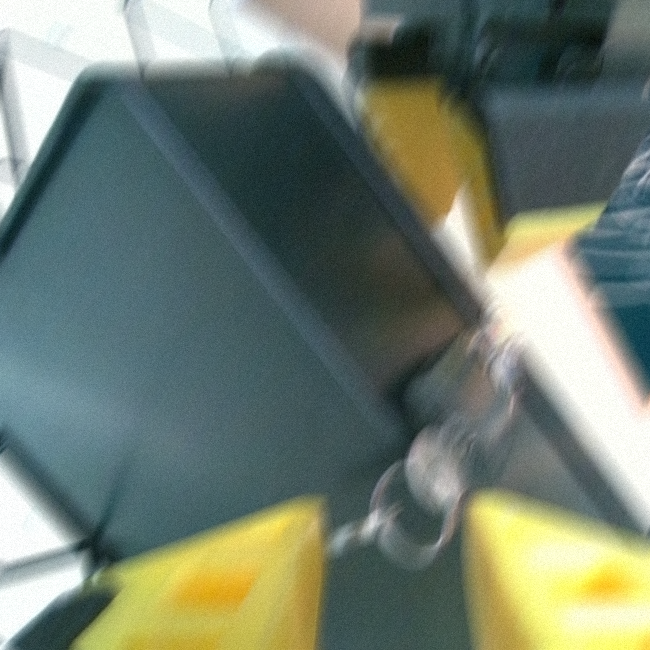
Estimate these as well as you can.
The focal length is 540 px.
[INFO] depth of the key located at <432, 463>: 11.8cm.
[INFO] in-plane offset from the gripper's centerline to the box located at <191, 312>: Left: 5.1cm, then up: 1.6cm.
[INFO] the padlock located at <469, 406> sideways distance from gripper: Right: 1.9cm.
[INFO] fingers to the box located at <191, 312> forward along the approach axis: 5.6cm.
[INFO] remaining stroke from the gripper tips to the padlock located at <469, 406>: 3.8cm.
